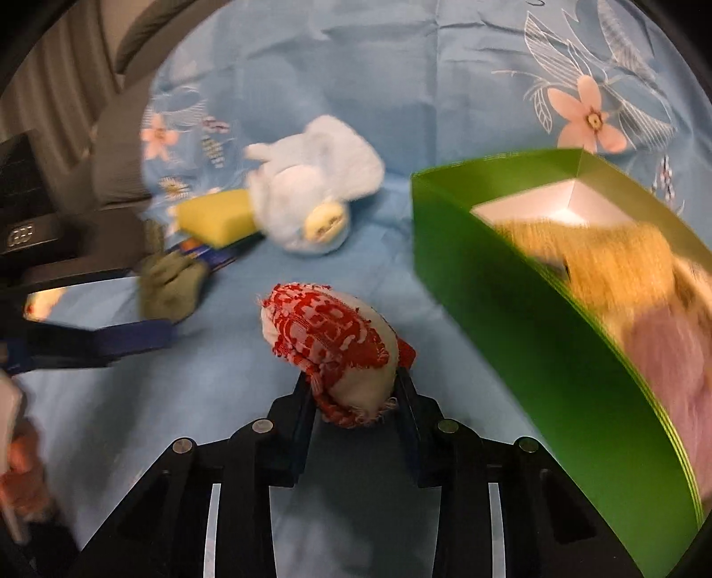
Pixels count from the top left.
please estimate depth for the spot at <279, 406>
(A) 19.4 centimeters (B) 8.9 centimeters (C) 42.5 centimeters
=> B
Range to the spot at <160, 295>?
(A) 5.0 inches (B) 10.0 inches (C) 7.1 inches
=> C
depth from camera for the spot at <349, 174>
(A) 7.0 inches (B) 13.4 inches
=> A
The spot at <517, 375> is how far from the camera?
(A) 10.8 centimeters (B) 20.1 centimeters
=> A
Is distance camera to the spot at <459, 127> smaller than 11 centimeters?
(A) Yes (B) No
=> B
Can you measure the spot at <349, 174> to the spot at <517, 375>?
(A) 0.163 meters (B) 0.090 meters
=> A
